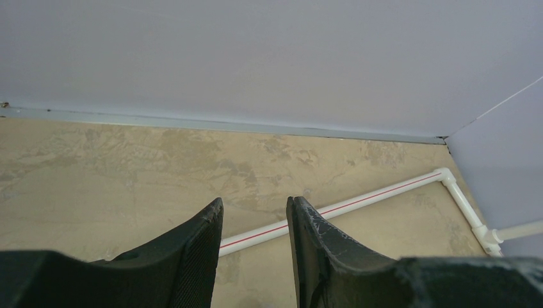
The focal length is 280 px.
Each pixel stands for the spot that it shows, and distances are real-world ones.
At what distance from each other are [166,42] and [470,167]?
0.910 m

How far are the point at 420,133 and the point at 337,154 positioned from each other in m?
0.342

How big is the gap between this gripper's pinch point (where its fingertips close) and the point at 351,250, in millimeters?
73

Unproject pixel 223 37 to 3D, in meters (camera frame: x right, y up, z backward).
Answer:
(-0.080, 0.183, -0.422)

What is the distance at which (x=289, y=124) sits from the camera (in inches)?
26.12

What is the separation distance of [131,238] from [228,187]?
0.180 metres

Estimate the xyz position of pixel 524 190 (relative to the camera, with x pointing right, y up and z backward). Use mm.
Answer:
(661, -91, -724)

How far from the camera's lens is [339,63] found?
515 mm

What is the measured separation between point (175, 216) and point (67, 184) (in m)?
0.171

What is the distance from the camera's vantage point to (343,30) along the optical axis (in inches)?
17.72

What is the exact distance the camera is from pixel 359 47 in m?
0.489

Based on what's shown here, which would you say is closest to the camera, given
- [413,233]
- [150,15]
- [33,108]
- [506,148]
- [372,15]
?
[150,15]

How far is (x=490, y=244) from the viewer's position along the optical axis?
26.75 inches

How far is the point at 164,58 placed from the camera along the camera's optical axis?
436 mm

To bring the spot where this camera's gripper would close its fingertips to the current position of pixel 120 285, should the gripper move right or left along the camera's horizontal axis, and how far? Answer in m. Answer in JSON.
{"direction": "left", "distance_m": 0.018}

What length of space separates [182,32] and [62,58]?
18.4 centimetres

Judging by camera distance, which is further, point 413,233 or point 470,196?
point 470,196

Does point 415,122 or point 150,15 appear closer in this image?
point 150,15

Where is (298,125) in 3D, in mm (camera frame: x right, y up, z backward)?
(54, 76, -672)

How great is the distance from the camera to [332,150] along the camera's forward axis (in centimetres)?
67.1

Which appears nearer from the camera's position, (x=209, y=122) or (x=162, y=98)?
(x=162, y=98)

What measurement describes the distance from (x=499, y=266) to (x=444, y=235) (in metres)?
0.767

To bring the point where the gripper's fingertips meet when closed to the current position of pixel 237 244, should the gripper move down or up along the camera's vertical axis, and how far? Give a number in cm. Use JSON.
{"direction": "down", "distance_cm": 11.9}

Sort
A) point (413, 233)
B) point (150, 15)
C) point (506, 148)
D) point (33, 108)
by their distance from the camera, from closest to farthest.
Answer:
point (150, 15) < point (33, 108) < point (413, 233) < point (506, 148)

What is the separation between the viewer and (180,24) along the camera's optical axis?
38.9 centimetres

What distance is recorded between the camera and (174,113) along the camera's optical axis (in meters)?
0.554

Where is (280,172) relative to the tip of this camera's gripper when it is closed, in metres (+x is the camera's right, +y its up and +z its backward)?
(0.018, -0.009, -0.436)
